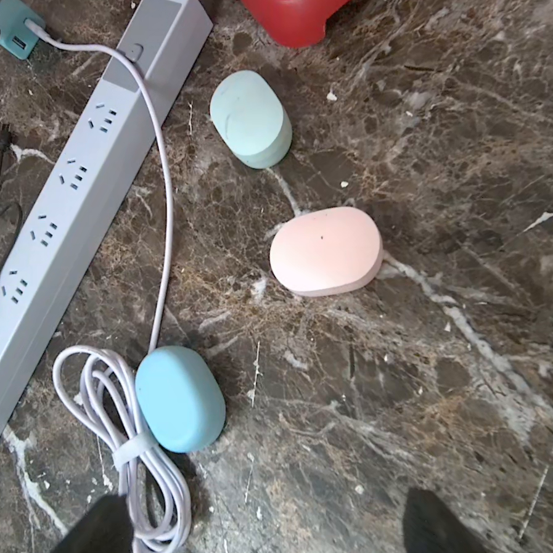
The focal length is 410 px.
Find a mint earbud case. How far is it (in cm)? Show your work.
Pixel: (249, 119)
Endpoints: (224, 79), (278, 162)
Size in the image = √((278 − 224)² + (162 − 79)²) = 99 px
True size ≈ 6.2 cm
Distance = focal length × true size ÷ size in the image = 410 × 6.2 ÷ 99 = 25.7 cm
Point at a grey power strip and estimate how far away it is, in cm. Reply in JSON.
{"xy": [34, 245], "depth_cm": 29.2}
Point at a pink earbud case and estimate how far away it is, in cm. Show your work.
Pixel: (327, 254)
Endpoints: (270, 266), (381, 239)
Size in the image = √((381 − 270)² + (266 − 239)²) = 114 px
True size ≈ 5.9 cm
Distance = focal length × true size ÷ size in the image = 410 × 5.9 ÷ 114 = 21.2 cm
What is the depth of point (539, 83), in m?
0.217
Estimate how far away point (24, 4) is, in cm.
37.3
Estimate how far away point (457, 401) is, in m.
0.202
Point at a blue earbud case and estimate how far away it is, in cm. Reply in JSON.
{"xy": [182, 399], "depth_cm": 22.7}
